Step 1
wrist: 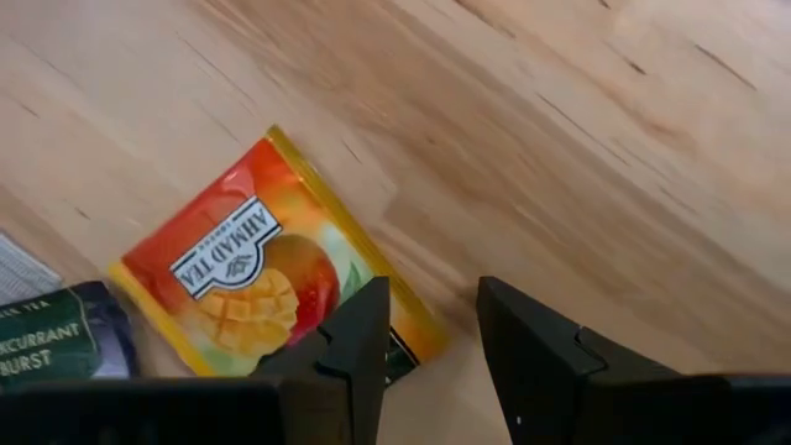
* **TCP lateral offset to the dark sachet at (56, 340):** 11 cm left.
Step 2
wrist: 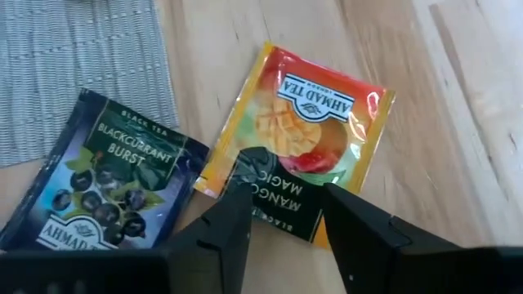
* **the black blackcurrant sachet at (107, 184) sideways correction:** 8 cm left.
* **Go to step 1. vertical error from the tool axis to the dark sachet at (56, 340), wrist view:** 2 cm down.
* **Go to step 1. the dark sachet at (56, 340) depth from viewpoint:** 12 cm.
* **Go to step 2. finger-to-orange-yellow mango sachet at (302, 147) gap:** 2 cm.
